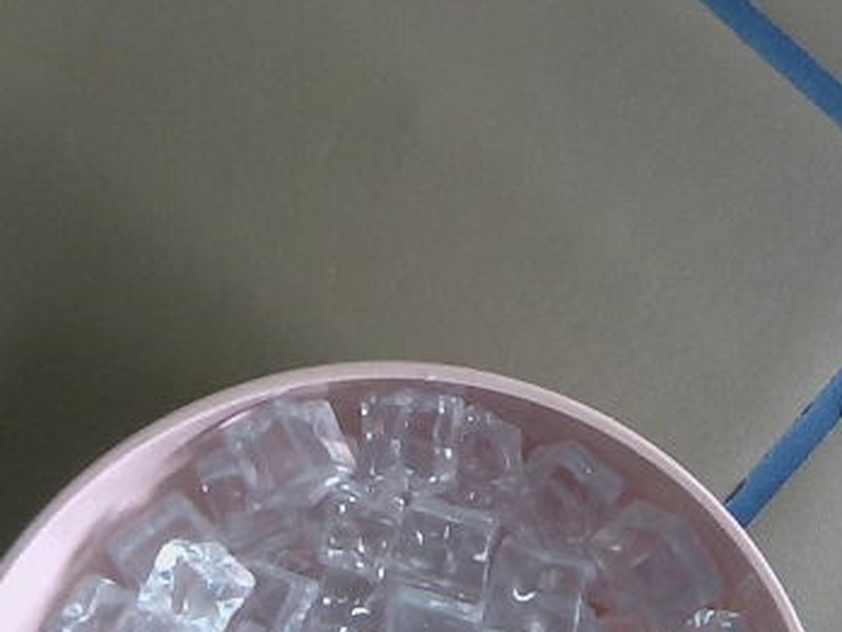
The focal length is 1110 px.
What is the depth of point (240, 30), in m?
0.336
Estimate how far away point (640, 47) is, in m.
0.342
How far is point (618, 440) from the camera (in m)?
0.246
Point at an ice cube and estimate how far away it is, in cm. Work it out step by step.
Location: (199, 584)
Endpoints: (155, 563), (239, 605)
Size in the image = sqrt((239 - 155)^2 + (605 - 563)^2) = 94 px
True size ≈ 2.4 cm
Depth = focal length * true size / size in the image = 1110 * 2.4 / 94 = 28.3 cm
